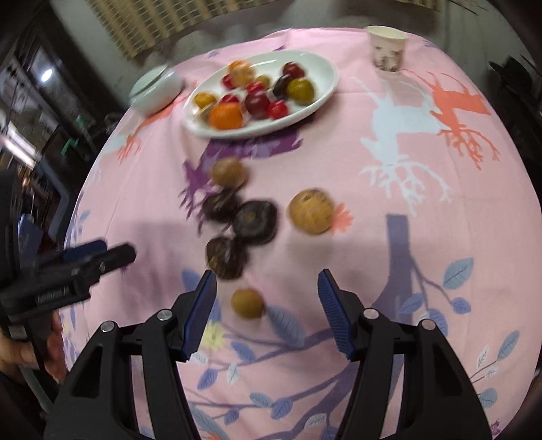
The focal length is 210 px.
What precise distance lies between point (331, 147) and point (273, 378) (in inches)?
9.92

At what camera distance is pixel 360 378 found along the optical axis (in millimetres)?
45

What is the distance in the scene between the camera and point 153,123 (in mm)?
373

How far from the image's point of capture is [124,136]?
15.58 inches

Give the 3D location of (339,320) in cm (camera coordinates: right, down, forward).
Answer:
(3.1, 4.4, 8.1)

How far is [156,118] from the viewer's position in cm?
37.9

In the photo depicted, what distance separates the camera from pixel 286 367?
0.500 feet

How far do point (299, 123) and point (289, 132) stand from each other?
0.071 ft

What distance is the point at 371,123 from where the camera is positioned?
223mm

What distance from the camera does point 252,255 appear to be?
202 millimetres

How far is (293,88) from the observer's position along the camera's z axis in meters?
0.236

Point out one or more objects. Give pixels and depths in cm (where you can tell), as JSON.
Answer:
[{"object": "paper cup", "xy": [387, 47]}, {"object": "white plate", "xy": [322, 96]}, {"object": "pale green lidded jar", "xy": [156, 88], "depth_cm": 34.2}, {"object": "orange", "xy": [226, 115], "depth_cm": 23.9}]

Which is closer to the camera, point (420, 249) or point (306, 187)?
point (420, 249)

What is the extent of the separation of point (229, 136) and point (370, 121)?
18.0 centimetres

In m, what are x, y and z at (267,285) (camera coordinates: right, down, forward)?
(-0.001, 0.059, 0.187)

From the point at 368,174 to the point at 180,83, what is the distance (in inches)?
18.18

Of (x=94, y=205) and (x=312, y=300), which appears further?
(x=94, y=205)
